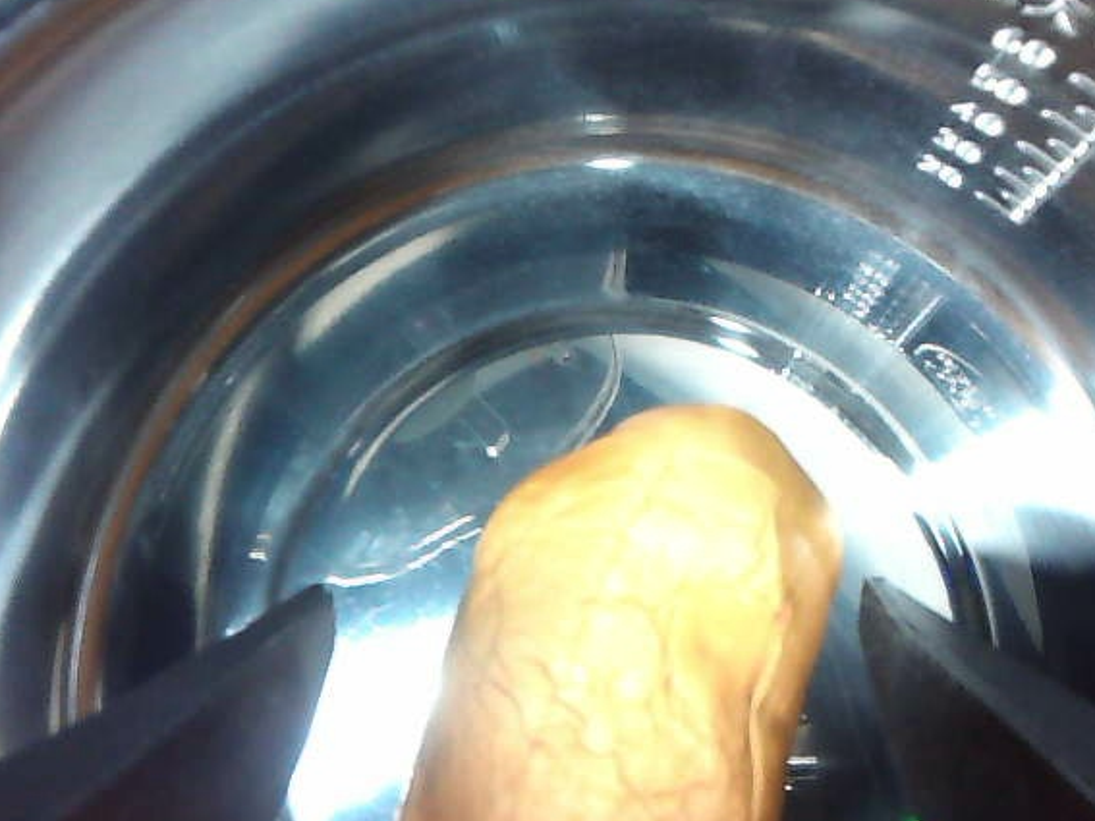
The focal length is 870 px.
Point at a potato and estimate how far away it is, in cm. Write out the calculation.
Position in the image: (640, 626)
Opposite edges: (461, 614), (803, 692)
Size in pixels = sqrt((803 - 461)**2 + (692 - 614)**2) = 351 px
Actual size ~ 4.3 cm
Depth = focal length * actual size / size in pixels = 870 * 4.3 / 351 = 10.7 cm
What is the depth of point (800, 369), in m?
0.174
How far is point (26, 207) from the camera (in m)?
0.118
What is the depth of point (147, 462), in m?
0.159
